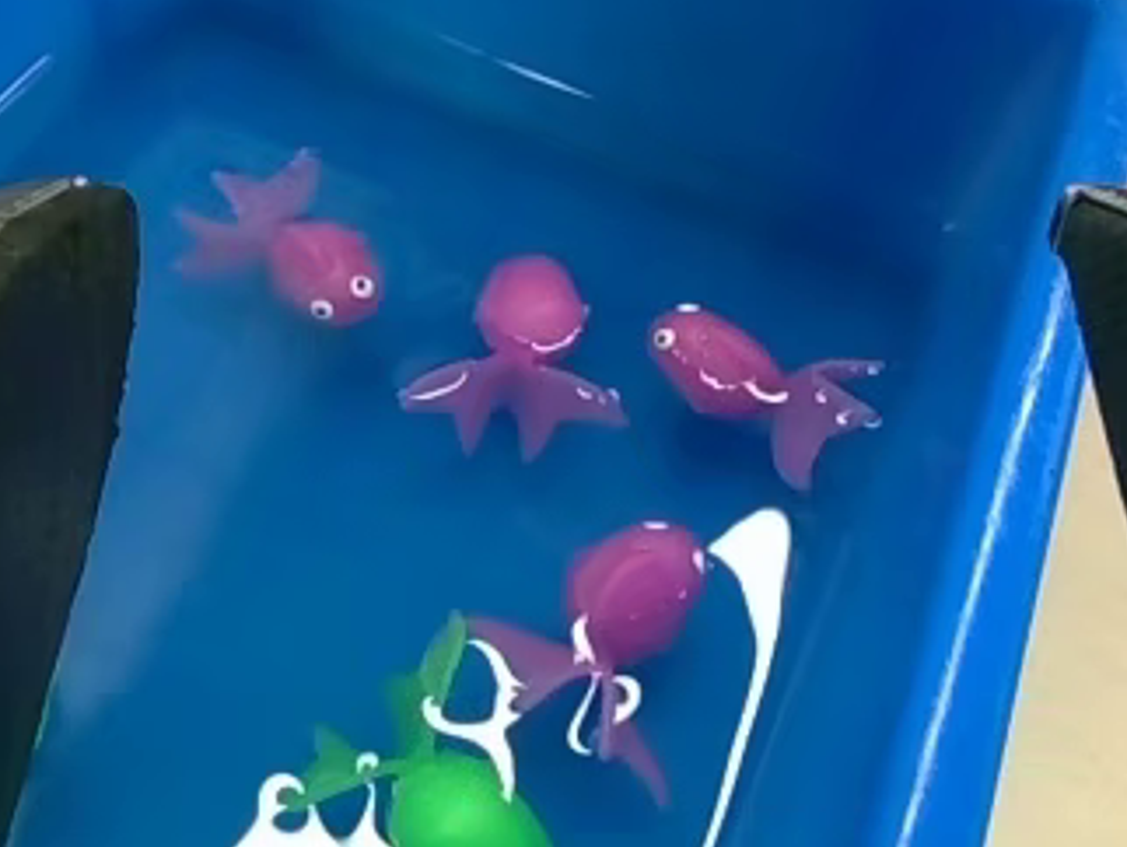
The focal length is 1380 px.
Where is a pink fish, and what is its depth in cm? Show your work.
Position in the image: (530, 316)
Opposite edges: (405, 403), (575, 338)
Span in the image = √((575 - 405)² + (403 - 338)²) = 182 px
True span ≈ 3.0 cm
Distance from the camera = focal length · true span / span in the image = 1380 · 3.0 / 182 = 22.7 cm
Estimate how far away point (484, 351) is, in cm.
23.6
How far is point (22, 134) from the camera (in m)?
0.258
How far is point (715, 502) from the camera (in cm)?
21.9
